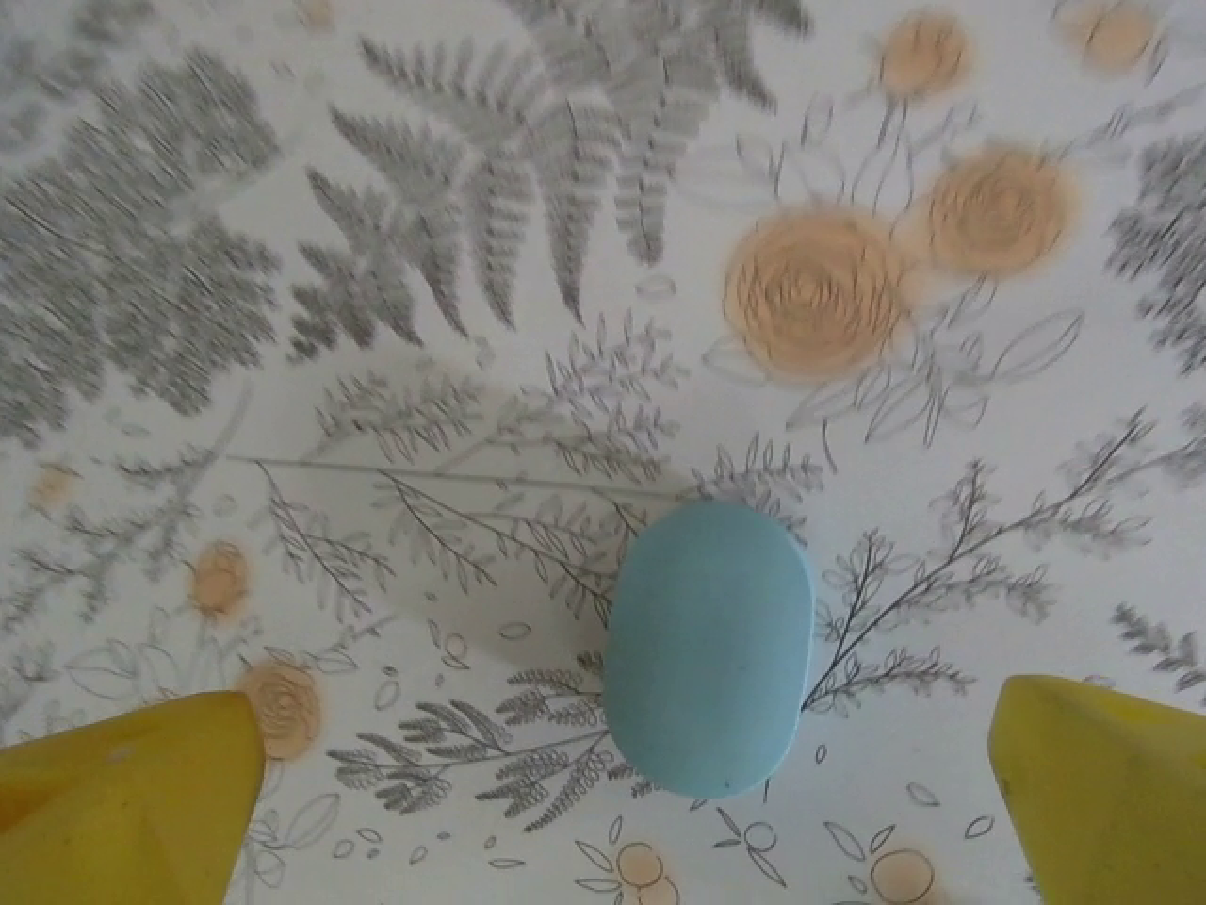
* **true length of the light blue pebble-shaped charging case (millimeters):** 58
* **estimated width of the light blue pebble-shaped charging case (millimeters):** 40
